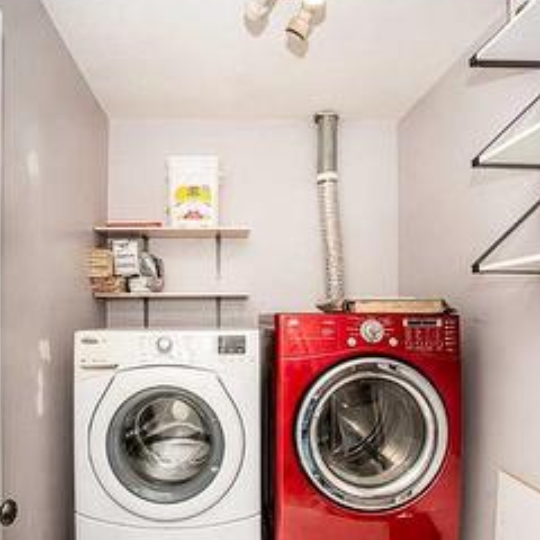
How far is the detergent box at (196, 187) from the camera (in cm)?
239.6
